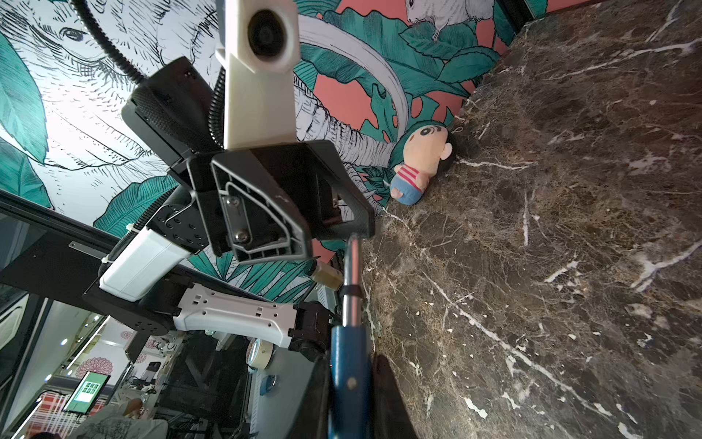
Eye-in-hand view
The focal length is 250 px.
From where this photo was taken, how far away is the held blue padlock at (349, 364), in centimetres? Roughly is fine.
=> 8 centimetres.
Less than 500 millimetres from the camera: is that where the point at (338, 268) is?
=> No.
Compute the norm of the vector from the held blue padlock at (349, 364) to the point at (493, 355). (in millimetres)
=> 322 millimetres.
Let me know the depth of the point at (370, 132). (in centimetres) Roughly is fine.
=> 65 centimetres.
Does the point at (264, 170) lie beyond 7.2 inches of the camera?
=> No.
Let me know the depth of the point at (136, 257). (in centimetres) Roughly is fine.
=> 30 centimetres.
